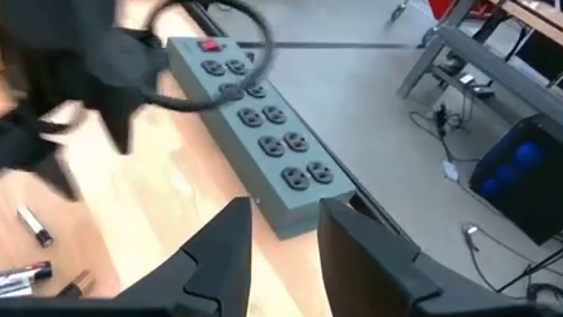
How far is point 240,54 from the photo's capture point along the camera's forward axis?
611mm

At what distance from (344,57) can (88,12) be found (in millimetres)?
2883

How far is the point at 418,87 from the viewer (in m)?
3.078

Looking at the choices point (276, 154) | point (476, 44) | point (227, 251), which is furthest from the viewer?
point (476, 44)

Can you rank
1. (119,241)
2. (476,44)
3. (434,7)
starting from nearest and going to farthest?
(119,241)
(476,44)
(434,7)

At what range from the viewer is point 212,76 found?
546 millimetres

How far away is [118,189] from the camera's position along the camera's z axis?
0.410m

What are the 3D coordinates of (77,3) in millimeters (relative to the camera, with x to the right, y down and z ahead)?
(-97, -74, 189)

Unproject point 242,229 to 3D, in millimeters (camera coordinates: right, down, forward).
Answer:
(-8, 14, 85)

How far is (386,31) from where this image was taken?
367.6cm

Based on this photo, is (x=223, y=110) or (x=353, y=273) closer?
(x=353, y=273)

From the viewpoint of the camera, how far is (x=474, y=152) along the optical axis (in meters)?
2.697

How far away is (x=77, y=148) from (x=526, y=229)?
2.375 m

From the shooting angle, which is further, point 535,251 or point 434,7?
point 434,7

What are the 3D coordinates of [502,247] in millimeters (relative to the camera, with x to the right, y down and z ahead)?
(1048, 423, 2105)

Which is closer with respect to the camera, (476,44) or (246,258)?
(246,258)

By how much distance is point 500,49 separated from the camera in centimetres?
329.5

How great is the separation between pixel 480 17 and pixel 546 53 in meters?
0.968

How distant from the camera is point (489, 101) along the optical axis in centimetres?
262.8

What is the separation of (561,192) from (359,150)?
963 mm

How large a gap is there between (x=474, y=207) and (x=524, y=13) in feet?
3.450

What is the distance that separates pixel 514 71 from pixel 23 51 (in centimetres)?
264.7

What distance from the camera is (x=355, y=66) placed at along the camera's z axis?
9.571 feet
